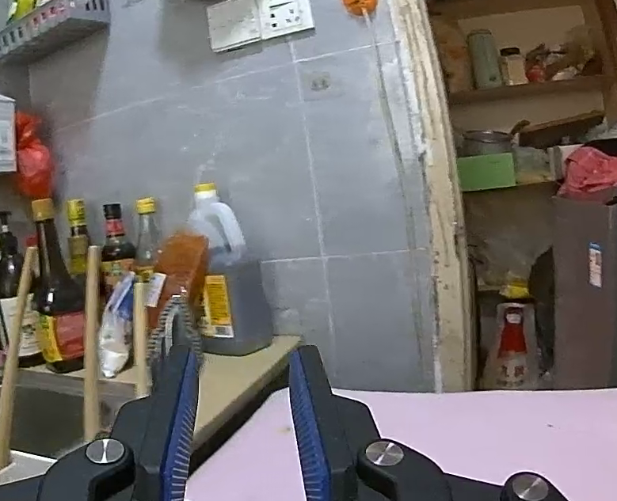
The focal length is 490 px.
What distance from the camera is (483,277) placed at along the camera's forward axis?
75.09 inches

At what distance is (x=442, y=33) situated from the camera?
181.4 centimetres

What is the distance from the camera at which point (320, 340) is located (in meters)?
0.755

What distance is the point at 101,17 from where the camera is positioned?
2.506ft

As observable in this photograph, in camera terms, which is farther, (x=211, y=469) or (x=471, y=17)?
(x=471, y=17)

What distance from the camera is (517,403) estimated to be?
0.416 meters

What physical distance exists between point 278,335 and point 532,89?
5.050 ft

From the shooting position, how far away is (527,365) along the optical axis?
1.531m

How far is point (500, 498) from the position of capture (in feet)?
0.240

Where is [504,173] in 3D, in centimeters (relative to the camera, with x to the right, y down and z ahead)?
(73.6, -27.6, 170.2)

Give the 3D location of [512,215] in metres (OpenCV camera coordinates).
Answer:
(0.836, -0.134, 1.861)

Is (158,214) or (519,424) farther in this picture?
(158,214)

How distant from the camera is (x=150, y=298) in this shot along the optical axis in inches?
26.48

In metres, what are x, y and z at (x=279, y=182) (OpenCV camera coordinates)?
(-0.044, -0.104, 0.738)

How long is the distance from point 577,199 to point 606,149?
549mm

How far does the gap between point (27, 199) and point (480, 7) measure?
1810 millimetres

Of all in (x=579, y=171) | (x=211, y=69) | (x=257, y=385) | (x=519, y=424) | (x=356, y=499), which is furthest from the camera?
(x=579, y=171)

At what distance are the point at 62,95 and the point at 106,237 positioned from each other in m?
0.329

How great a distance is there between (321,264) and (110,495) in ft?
2.198

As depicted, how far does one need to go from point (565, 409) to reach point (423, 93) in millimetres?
466

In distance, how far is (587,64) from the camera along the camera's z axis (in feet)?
5.375

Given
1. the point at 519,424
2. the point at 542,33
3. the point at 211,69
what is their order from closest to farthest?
the point at 519,424
the point at 211,69
the point at 542,33
